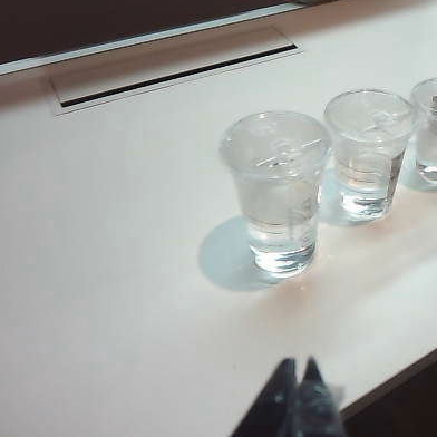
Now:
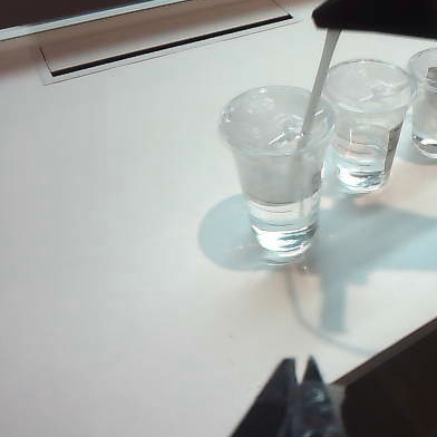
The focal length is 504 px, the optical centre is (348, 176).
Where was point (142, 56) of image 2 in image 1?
[149, 86]
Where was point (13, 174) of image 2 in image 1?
[22, 202]
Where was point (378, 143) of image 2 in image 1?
[380, 171]
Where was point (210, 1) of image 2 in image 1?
[216, 32]
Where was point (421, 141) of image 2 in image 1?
[425, 168]
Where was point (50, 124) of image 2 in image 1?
[59, 153]
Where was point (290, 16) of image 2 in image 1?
[294, 46]
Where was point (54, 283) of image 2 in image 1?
[59, 311]
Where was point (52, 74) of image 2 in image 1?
[62, 104]
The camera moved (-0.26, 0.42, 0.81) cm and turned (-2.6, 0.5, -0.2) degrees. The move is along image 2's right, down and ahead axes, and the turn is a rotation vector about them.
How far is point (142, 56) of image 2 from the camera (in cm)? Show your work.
Same point in image 1: (149, 86)
Lens distortion: small
Without the rotation = (149, 86) rotated by (2.6, -0.5, 0.2) degrees = (142, 61)
Shift in y = 61 - 56 = 5 px, too small to triangulate
Depth by eye ~ 74.7 cm
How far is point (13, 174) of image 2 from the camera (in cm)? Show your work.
Same point in image 1: (22, 202)
Lens distortion: small
Without the rotation = (22, 202) rotated by (2.6, -0.5, 0.2) degrees = (16, 178)
Shift in y = 178 - 174 = 4 px, too small to triangulate
Depth by eye ~ 56.1 cm
